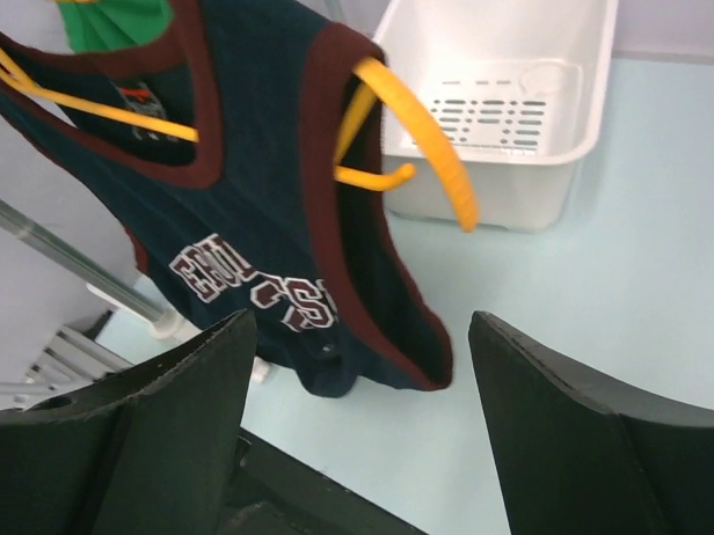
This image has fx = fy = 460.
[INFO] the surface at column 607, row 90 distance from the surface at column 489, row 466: 55.1 cm
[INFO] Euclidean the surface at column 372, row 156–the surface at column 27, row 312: 70.6 cm
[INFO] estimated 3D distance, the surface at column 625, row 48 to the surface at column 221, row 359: 80.4 cm
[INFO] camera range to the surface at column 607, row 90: 65.1 cm
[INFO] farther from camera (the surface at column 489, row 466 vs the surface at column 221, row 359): the surface at column 489, row 466
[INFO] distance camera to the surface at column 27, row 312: 68.2 cm
